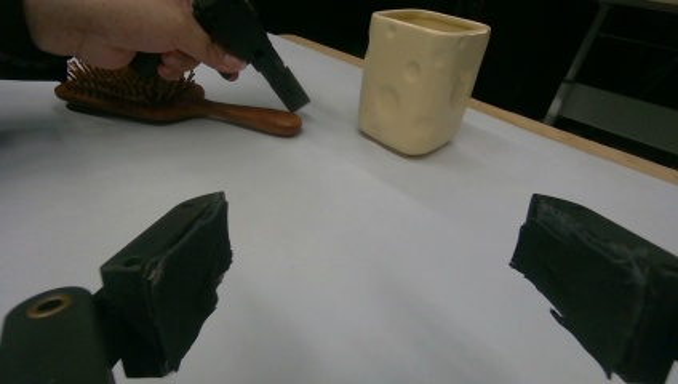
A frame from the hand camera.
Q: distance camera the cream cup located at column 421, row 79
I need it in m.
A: 0.274 metres
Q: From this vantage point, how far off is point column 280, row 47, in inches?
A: 22.7 inches
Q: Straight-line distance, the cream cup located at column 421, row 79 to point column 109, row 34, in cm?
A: 23.4 centimetres
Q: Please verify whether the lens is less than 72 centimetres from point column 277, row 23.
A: no
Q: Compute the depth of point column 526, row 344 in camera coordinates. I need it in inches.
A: 7.1 inches
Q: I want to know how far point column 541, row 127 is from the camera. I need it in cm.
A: 46.5 centimetres
